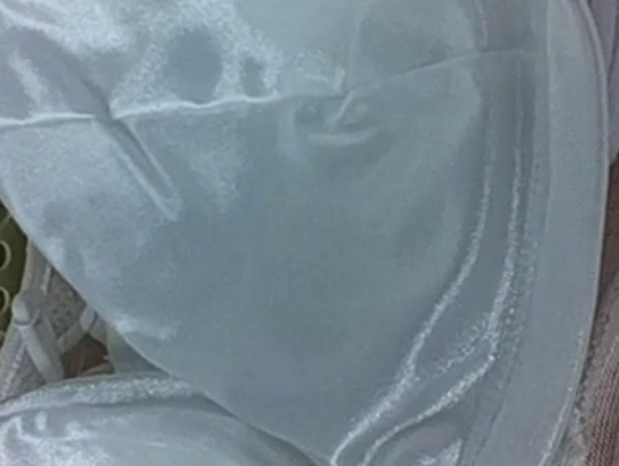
estimated depth of the spot at (437, 81) (inches)	4.3
the spot at (608, 264) to the spot at (437, 166) straight line (inches)	1.3
depth at the spot at (480, 209) (inches)	4.3
